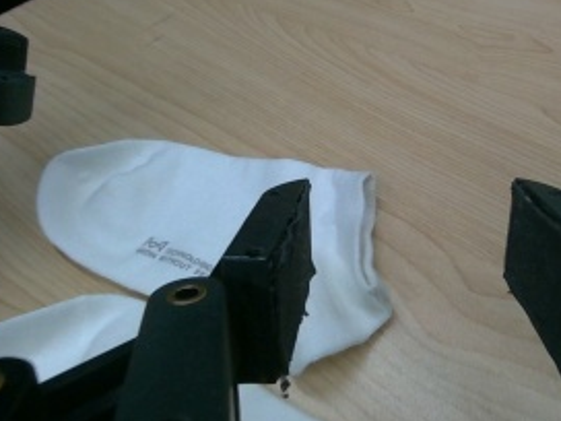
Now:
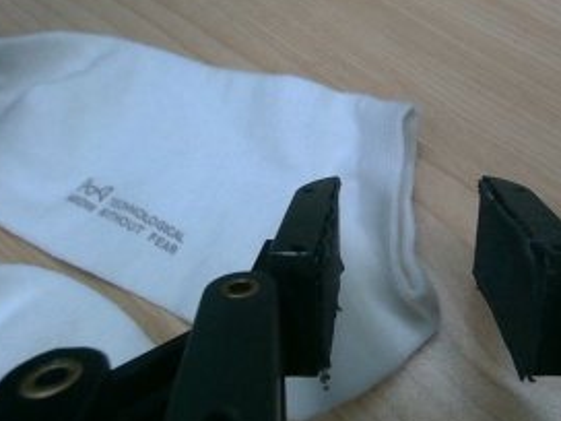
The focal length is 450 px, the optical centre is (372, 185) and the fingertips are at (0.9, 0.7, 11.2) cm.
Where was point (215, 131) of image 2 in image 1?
[237, 199]
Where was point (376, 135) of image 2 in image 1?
[346, 194]
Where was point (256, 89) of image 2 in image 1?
[265, 170]
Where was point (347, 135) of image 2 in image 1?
[328, 196]
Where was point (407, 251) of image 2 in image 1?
[366, 263]
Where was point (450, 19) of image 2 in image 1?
[400, 113]
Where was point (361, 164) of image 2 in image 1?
[338, 213]
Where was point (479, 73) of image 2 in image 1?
[420, 149]
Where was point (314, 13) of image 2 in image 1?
[304, 115]
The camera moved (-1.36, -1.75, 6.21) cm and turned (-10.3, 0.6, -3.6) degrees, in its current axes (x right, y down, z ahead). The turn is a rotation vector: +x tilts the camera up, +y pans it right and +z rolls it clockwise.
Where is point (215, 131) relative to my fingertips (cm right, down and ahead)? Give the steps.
In image 1: (237, 199)
Lens distortion: small
Corrected for the turn = (237, 199) rotated by (10.3, -0.6, 3.6) degrees = (232, 109)
Parallax in y = 109 − 131 = -22 px
Pixels from centre = 109 − 185 = -76 px
Depth = (focal length × move down − pixels from centre × move ahead) / parallax = (450 × (-1.75) − (-76) × 6.21) / (-22) = (-787.5 − (-471.96)) / (-22) = -315.54 / (-22) = 14.3 cm
Right of the camera = (x − centre x) × depth / focal length = (215 − 372) × 14.3 / 450 = -5.0 cm
Down from the camera = (y − centre y) × depth / focal length = (131 − 185) × 14.3 / 450 = -1.7 cm
Offset = (right, down, depth) − fingertips = (-5.0, -1.7, 14.3) − (0.9, 0.7, 11.2) = (-5.9, -2.4, 3.1) cm
Is that point where the fingertips would close? no
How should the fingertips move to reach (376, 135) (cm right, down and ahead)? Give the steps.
In image 1: (346, 194)
Lens distortion: small
Corrected for the turn = (346, 194) rotated by (10.3, -0.6, 3.6) degrees = (343, 111)
Parallax in x = 343 − 376 = -33 px
Pixels from centre = 343 − 372 = -29 px
Depth = (focal length × move right − pixels from centre × move ahead) / parallax = (450 × (-1.36) − (-29) × 6.21) / (-33) = (-612 − (-180.09)) / (-33) = -431.91 / (-33) = 13.1 cm
Right of the camera = (x − centre x) × depth / focal length = (376 − 372) × 13.1 / 450 = 0.1 cm
Down from the camera = (y − centre y) × depth / focal length = (135 − 185) × 13.1 / 450 = -1.5 cm
Offset = (right, down, depth) − fingertips = (0.1, -1.5, 13.1) − (0.9, 0.7, 11.2) = (-0.8, -2.2, 1.9) cm
Is that point where the fingertips would close? no
